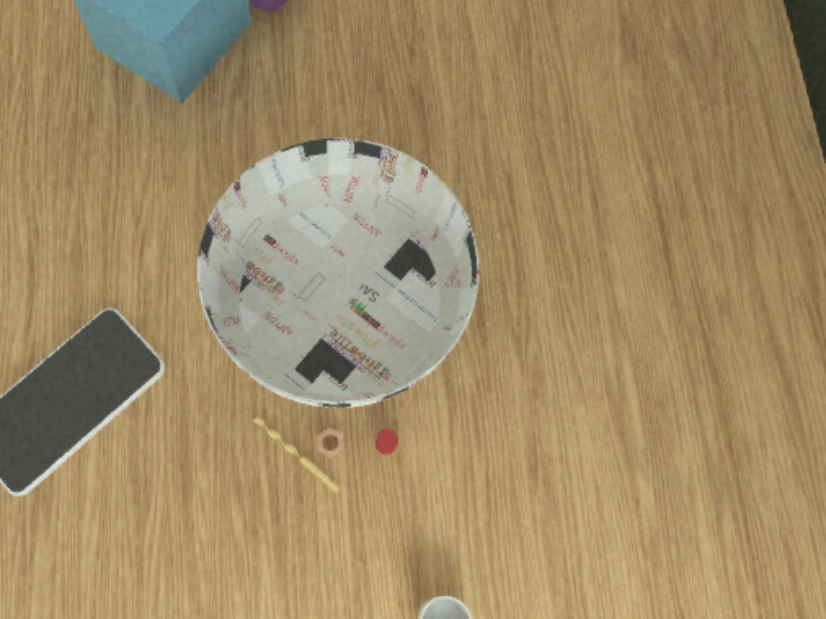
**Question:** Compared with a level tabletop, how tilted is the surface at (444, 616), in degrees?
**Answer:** 0

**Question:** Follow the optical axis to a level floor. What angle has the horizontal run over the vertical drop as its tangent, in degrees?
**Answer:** 18

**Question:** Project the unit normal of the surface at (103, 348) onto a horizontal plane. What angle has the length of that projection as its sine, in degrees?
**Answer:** 0

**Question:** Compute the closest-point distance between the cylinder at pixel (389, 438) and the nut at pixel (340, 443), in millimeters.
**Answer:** 24

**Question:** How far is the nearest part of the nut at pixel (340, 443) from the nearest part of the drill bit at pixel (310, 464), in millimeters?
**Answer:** 8

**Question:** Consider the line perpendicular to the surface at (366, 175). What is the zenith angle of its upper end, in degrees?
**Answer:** 74

